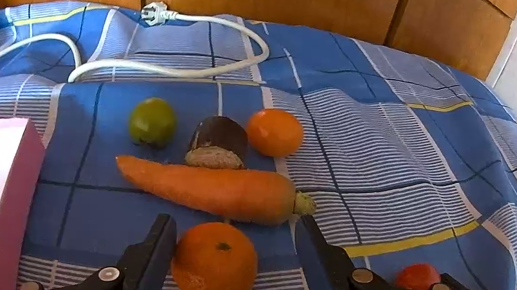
Prompt: Should a rope on the red tomato @ (420, 276) be pulled leftwards to centre it in the frame?
Response: yes

Prompt: Dragging a cursor across the photo from the right edge to the left edge, which would it pass first, the carrot or the red tomato @ (420, 276)?
Response: the red tomato

